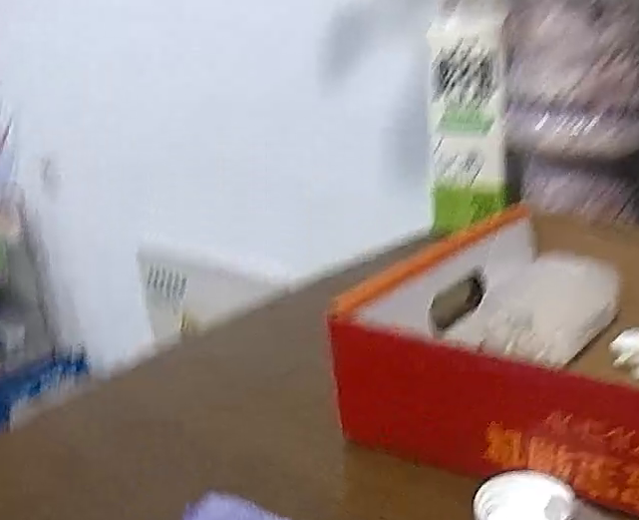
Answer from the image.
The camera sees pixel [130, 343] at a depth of 1.522 m.
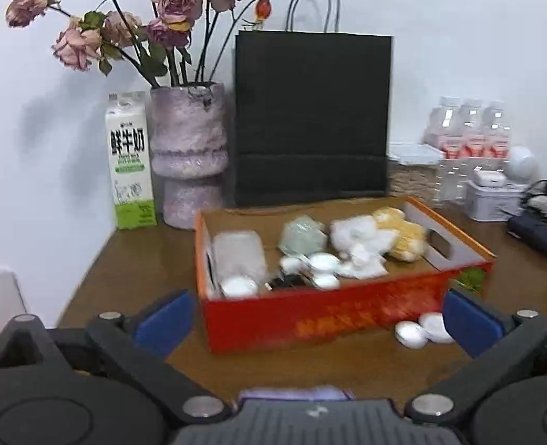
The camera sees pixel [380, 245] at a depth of 0.512 m.
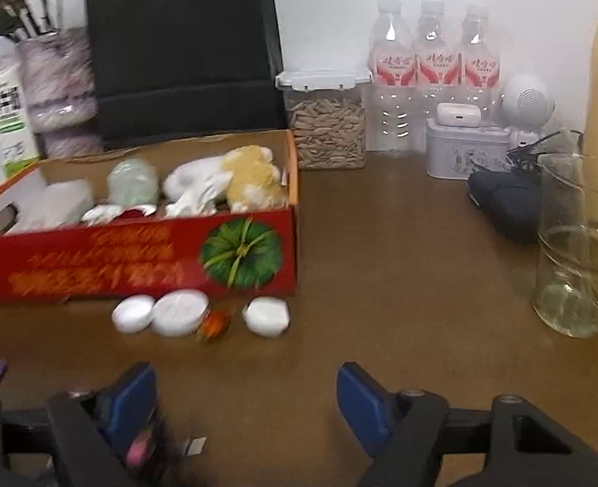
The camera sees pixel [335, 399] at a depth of 0.235 m.
